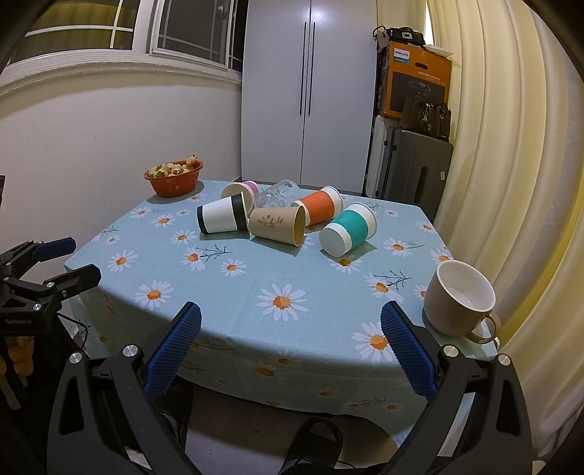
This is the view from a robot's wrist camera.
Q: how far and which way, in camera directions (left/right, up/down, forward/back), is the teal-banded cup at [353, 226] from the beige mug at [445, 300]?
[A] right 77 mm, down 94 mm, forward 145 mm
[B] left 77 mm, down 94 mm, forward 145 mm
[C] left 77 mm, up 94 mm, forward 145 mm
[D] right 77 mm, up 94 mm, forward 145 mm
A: [C]
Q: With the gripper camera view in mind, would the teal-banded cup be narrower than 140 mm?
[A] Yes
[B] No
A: [A]
